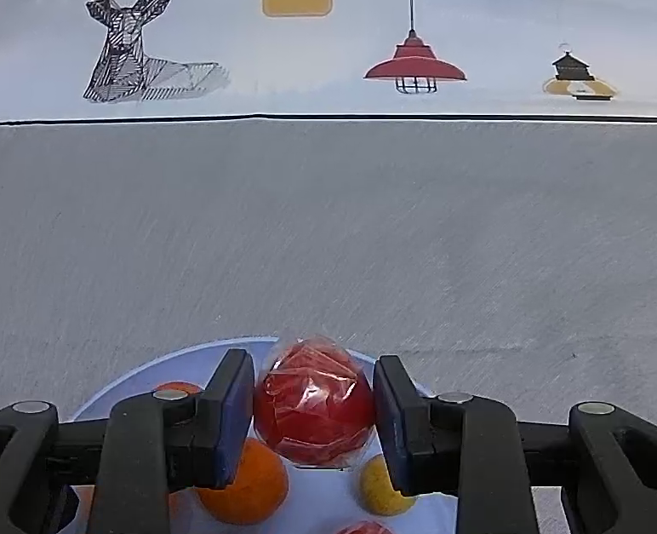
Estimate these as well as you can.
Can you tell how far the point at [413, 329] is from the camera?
roughly 325 millimetres
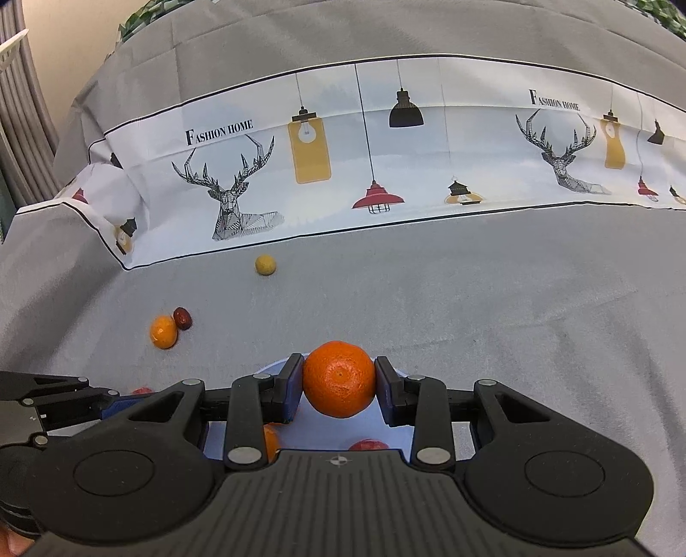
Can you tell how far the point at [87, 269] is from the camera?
roughly 385 millimetres
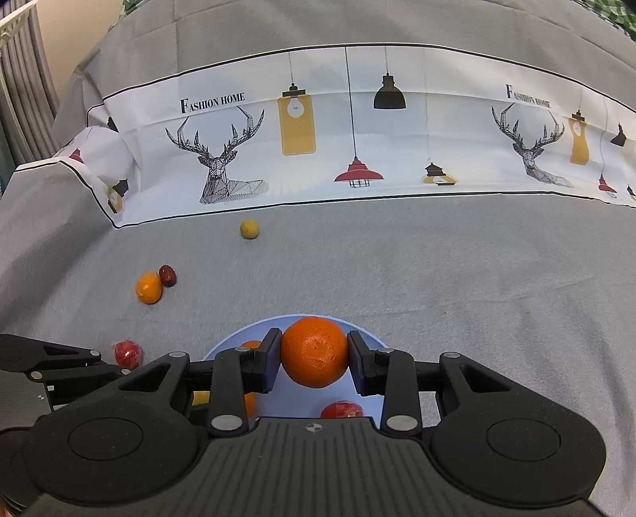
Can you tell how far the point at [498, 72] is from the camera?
roughly 382 millimetres
